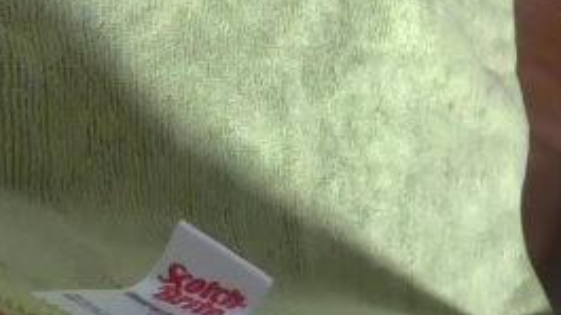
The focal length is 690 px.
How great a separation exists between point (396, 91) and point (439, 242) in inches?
2.67

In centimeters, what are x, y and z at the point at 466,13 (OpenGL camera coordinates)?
(8.3, 6.3, -31.0)

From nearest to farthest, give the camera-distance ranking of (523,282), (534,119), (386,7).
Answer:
(386,7) < (523,282) < (534,119)

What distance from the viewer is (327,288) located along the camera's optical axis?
9.32 inches

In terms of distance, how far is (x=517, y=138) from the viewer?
0.34 meters

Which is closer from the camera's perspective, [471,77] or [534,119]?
[471,77]

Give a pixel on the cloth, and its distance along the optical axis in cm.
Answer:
(181, 51), 20.0 cm

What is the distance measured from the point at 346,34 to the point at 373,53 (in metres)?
0.02

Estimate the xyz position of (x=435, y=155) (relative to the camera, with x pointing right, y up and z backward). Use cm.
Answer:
(6.4, 0.1, -28.9)

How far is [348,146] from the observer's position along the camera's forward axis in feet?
0.82

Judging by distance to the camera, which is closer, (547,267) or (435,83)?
(435,83)

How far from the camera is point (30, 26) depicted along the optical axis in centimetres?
16.9

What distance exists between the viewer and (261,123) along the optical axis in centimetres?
22.0

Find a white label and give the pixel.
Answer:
(191, 294)

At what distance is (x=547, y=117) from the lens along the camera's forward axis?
1.253 feet

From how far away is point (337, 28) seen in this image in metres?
0.25

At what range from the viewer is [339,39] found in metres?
0.25

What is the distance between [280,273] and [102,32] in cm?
9.3

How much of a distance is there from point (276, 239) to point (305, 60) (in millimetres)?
62
